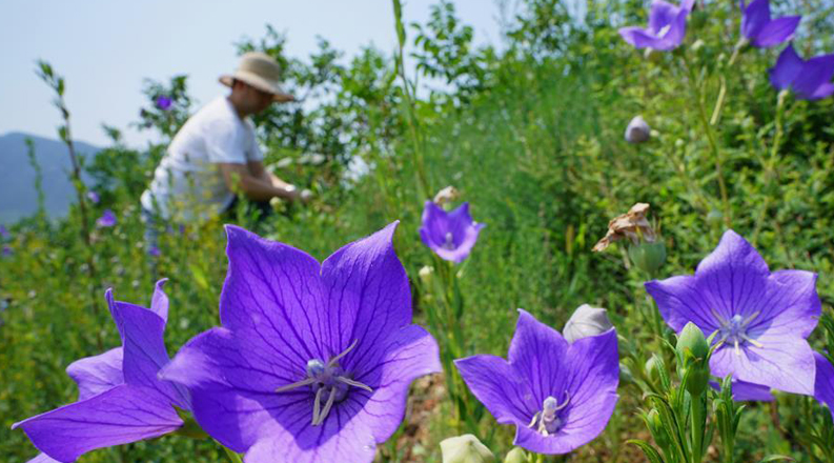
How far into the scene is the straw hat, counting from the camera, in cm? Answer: 296
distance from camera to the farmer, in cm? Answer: 263
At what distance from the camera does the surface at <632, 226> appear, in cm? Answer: 63
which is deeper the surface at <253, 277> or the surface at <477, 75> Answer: surface at <477, 75>
